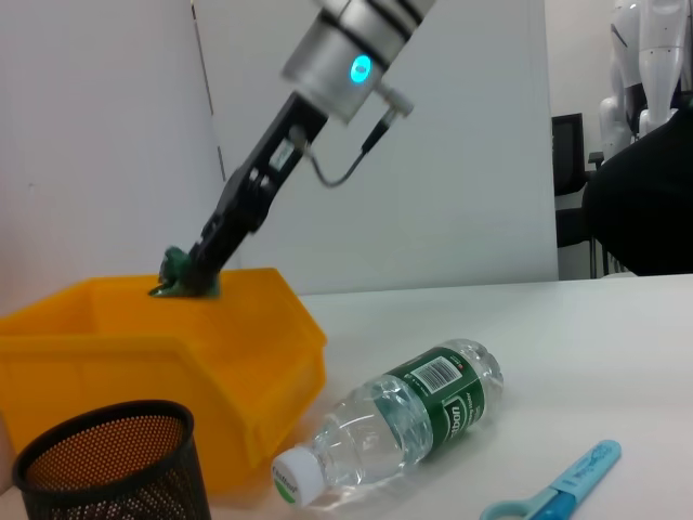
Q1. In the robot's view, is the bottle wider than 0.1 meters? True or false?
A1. false

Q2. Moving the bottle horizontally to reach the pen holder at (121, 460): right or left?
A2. left

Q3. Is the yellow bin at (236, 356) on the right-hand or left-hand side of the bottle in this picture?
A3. left

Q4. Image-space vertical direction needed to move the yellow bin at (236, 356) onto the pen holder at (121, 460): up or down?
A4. down

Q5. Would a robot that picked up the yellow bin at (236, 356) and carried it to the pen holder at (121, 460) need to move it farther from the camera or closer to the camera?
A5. closer

